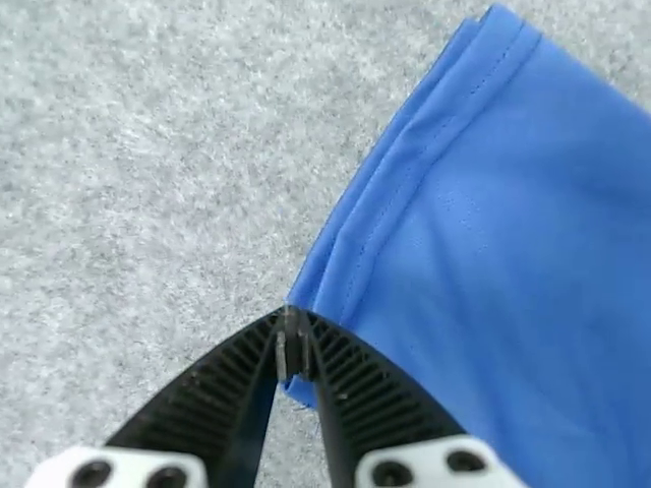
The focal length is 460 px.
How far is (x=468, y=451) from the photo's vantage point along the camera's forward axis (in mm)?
76

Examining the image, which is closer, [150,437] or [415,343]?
[150,437]

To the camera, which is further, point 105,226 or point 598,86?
point 105,226

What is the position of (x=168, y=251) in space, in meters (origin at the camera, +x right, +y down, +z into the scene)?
(-0.056, 0.005, 0.177)

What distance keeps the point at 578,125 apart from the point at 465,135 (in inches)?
1.45

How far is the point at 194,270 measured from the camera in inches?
7.02

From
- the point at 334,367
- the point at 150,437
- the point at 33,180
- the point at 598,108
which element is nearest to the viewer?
the point at 150,437

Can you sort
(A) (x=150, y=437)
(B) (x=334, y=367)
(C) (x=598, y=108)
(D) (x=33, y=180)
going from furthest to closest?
(D) (x=33, y=180), (C) (x=598, y=108), (B) (x=334, y=367), (A) (x=150, y=437)

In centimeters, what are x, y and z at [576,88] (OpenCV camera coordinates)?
(8.6, -5.0, 15.3)

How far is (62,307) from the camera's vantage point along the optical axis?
0.182 metres

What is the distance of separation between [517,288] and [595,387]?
4.5 cm

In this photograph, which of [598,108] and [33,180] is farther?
[33,180]

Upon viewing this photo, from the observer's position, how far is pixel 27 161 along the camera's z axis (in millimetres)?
174

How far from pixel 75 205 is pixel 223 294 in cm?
6.5

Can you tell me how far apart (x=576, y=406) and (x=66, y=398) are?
0.194 metres

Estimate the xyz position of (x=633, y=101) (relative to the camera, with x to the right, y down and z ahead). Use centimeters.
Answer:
(11.3, -4.9, 16.4)

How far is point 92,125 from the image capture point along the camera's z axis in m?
0.172

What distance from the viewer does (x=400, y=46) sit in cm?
16.5

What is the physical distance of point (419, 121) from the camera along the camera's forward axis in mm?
155

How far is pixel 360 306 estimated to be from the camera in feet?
0.542

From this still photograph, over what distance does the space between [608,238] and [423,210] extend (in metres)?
0.064

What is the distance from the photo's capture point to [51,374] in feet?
0.609

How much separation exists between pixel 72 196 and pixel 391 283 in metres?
0.123
